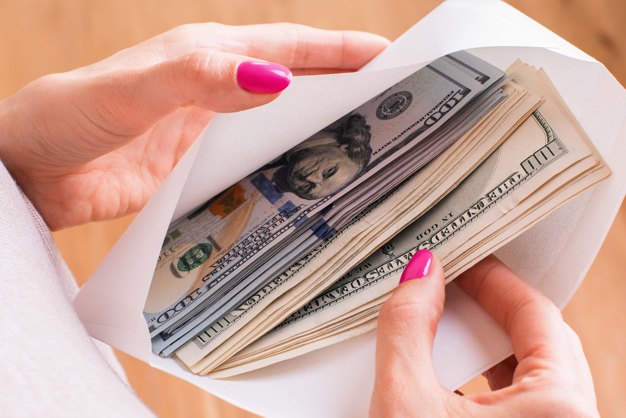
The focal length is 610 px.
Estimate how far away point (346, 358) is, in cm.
21.4
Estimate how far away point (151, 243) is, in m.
0.196
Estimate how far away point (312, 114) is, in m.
0.205
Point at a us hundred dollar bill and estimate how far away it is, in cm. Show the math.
Location: (451, 226)
Endpoints: (213, 375), (582, 131)
Apparent size = √((582 − 213)² + (375 − 131)²) = 442 px
Physical size ≈ 15.0 cm
Distance = focal length × physical size ÷ apparent size = 610 × 15.0 ÷ 442 = 20.7 cm
